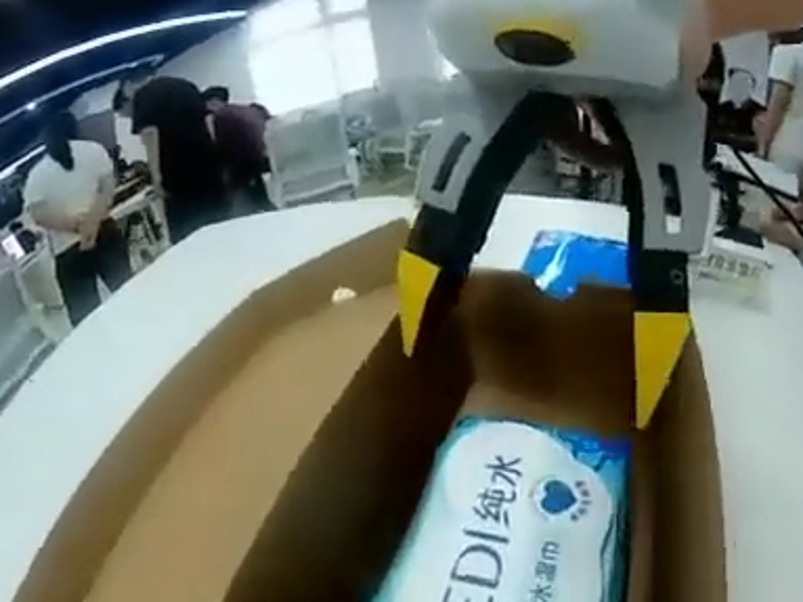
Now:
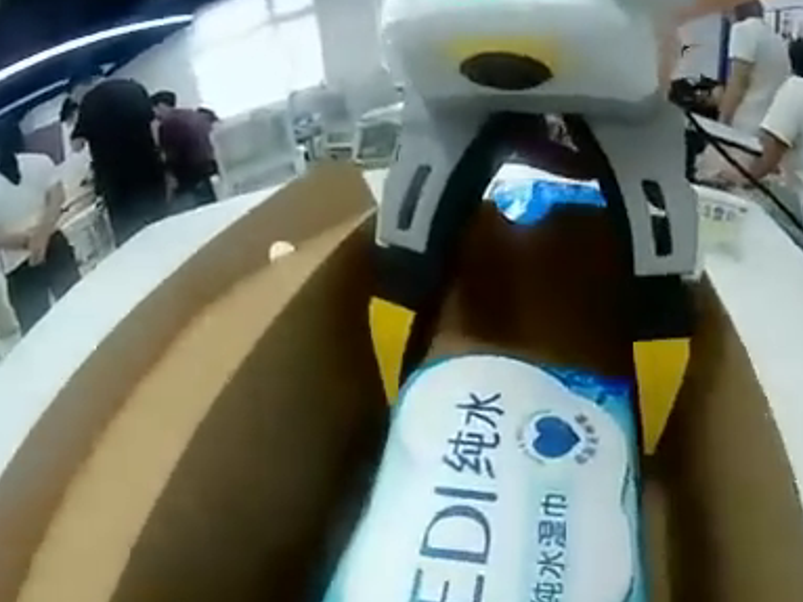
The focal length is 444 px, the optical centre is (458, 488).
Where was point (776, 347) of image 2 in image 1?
[780, 403]
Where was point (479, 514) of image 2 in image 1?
[495, 552]
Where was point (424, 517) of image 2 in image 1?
[455, 551]
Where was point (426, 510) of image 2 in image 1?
[457, 547]
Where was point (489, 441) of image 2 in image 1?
[508, 497]
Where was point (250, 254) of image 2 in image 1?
[314, 294]
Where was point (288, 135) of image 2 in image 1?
[340, 136]
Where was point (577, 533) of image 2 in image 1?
[564, 572]
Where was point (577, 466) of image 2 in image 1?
[571, 522]
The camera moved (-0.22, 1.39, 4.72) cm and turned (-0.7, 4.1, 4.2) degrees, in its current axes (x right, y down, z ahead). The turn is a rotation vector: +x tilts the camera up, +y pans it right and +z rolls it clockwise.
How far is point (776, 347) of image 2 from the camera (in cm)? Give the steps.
Same point in image 1: (780, 403)
Lens distortion: too large to triangulate
Estimated depth ≈ 25.3 cm
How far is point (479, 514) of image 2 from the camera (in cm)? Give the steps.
Same point in image 1: (495, 552)
Lens distortion: small
Without the rotation = (495, 552) rotated by (0.7, -4.1, -4.2) degrees = (467, 545)
Shift in y = 545 − 514 = 31 px
Pixels from centre = 545 − 488 = 57 px
Depth = (focal length × move down − pixels from centre × move ahead) / shift = (444 × 1.39 − 57 × 4.72) / 31 = (617.16 − 269.04) / 31 = 348.12 / 31 = 11.2 cm
